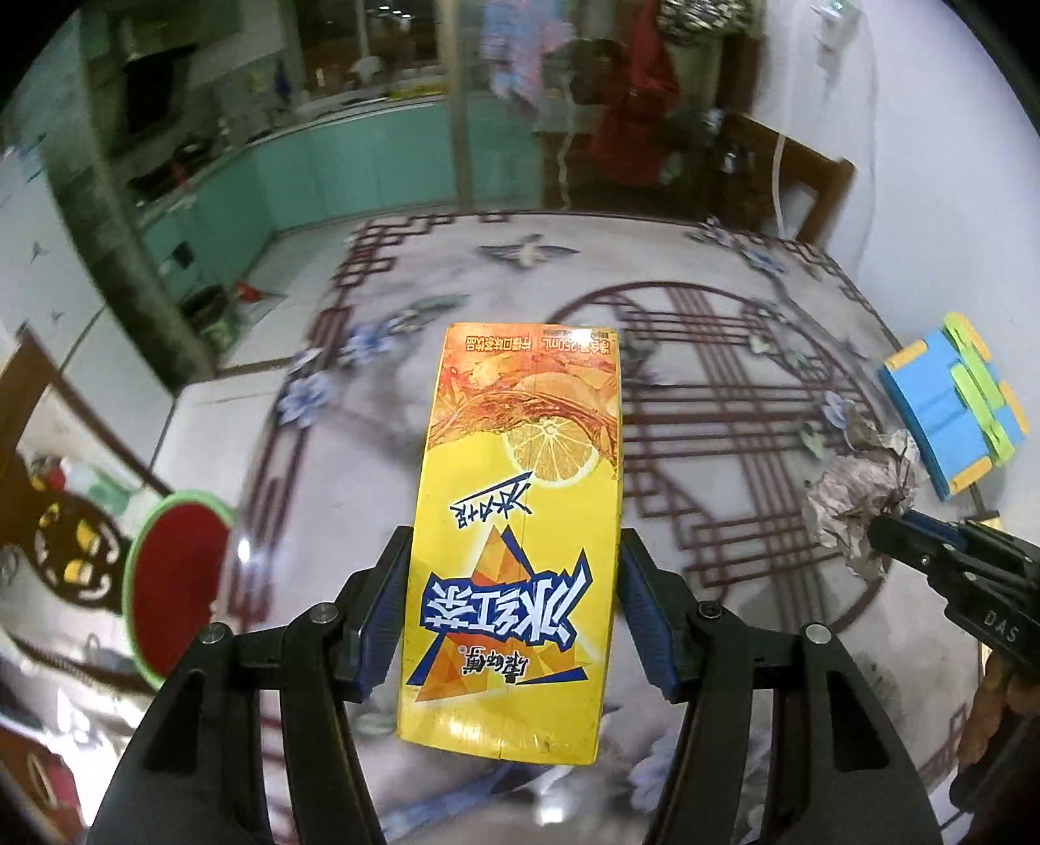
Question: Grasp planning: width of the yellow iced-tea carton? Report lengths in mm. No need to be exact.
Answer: Approximately 54 mm.

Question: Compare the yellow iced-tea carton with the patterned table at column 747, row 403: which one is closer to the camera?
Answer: The yellow iced-tea carton.

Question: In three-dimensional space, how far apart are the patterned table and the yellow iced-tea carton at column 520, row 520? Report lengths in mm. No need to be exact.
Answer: Approximately 331 mm.

